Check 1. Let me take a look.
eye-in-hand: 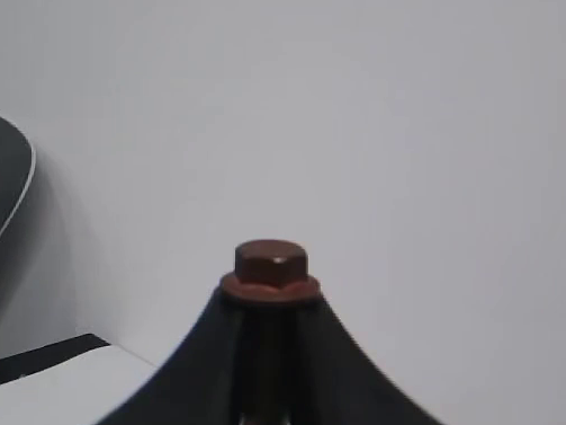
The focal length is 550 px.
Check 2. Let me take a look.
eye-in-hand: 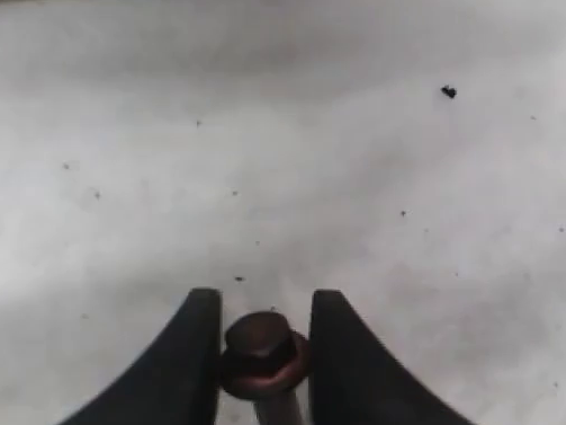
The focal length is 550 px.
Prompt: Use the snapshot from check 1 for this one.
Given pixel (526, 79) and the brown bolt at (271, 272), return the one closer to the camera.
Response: the brown bolt at (271, 272)

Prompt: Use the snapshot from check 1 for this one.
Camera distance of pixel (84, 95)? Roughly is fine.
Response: 81 centimetres

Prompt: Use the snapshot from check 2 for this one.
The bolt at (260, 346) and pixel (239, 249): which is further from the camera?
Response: pixel (239, 249)

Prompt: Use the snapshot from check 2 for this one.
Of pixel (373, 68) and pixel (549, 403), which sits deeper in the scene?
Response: pixel (549, 403)

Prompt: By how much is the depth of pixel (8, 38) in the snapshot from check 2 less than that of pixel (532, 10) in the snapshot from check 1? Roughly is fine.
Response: 42 centimetres

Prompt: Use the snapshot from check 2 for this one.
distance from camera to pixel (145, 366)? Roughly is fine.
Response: 8 centimetres

